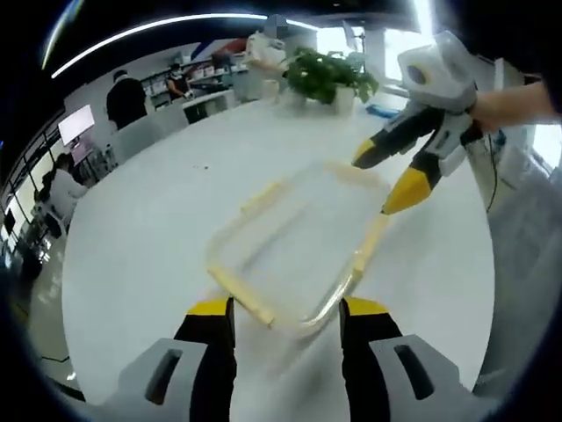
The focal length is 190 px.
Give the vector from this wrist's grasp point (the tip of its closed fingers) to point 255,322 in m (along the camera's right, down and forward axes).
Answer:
(-0.027, 0.054, 0.029)

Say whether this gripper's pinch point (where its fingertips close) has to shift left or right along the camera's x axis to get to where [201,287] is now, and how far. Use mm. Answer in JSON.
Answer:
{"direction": "left", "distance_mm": 93}

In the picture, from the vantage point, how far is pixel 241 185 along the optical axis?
0.32 meters

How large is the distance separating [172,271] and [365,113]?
2.688 feet

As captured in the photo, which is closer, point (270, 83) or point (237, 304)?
point (237, 304)

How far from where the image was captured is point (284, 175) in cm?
32.9

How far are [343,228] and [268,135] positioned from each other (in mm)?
382

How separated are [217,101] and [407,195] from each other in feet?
10.78

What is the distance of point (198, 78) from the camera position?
11.056ft

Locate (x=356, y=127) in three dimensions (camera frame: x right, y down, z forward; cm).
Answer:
(22.1, -26.8, 51.6)

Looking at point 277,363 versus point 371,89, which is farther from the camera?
point 371,89

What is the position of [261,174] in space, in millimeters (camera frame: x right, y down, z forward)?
(-46, -70, 340)

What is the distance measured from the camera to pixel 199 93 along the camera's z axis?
141.86 inches

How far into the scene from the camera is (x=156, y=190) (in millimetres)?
352

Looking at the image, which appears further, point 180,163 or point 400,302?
point 180,163

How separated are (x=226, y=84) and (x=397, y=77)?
3.93 metres

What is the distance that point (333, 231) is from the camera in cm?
21.3

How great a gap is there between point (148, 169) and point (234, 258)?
49.4cm

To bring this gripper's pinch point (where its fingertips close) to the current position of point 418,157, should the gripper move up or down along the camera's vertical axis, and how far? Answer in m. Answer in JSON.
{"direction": "up", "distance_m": 0.097}

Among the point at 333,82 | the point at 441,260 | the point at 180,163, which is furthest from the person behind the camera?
the point at 333,82

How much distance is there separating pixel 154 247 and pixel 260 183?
20.7 centimetres

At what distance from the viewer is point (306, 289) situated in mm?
163

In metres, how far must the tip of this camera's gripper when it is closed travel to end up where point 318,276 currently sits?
0.06

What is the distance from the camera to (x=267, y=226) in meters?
0.23

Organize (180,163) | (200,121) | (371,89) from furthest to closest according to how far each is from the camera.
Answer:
(200,121)
(371,89)
(180,163)

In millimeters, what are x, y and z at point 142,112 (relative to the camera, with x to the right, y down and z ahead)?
(-1538, -1060, 1328)

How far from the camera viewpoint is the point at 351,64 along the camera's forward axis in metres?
0.50
